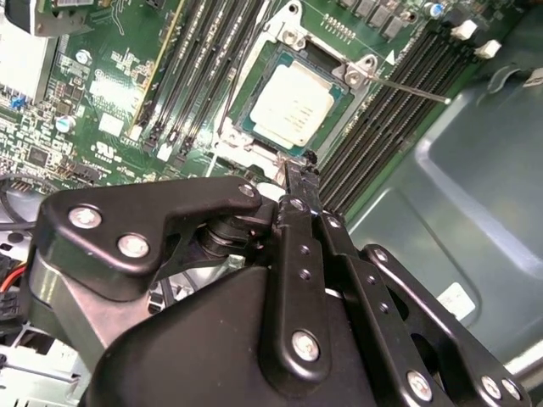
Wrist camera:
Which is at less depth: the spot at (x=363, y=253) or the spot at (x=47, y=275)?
spot at (x=47, y=275)

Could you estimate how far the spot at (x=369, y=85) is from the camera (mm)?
210

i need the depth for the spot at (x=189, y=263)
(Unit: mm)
103

